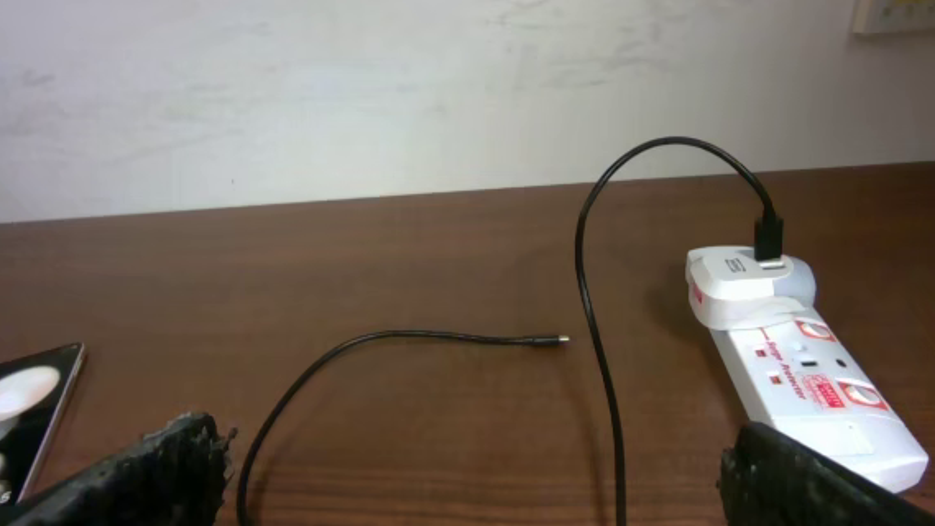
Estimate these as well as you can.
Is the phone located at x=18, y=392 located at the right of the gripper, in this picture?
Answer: nope
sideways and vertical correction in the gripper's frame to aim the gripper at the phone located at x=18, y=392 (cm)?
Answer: 33.3 to the left, 18.1 down
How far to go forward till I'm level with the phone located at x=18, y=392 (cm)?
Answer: 22.8
